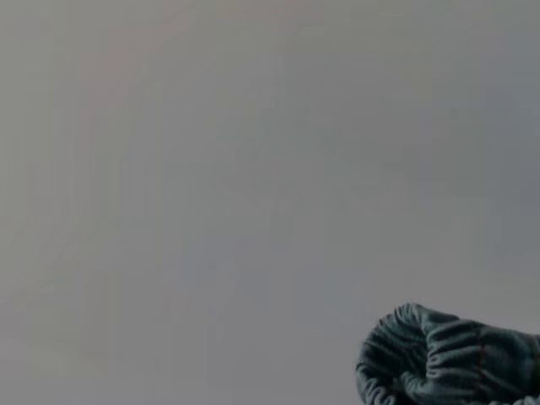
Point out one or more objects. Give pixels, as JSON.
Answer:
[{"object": "ruched waistband", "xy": [448, 363]}]

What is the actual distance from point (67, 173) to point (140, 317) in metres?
0.189

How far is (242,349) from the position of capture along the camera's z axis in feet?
1.752

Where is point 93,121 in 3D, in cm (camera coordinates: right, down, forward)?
(-12.6, -5.7, 35.6)

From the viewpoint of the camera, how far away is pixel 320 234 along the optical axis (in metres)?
0.400

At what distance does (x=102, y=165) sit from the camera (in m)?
0.382

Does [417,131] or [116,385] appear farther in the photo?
[116,385]

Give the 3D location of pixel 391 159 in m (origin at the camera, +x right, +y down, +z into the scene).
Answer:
(0.076, -0.029, 0.338)

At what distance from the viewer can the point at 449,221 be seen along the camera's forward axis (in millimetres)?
370

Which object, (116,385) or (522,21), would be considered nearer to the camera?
(522,21)

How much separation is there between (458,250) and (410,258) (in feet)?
0.120

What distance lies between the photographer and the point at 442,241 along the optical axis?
0.387 meters

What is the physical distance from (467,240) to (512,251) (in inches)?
1.37

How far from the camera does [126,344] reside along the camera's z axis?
559 mm

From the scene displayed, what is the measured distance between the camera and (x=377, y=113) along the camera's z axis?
1.032 ft

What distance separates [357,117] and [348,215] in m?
0.088

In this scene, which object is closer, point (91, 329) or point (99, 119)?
point (99, 119)

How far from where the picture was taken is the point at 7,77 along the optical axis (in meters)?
0.342
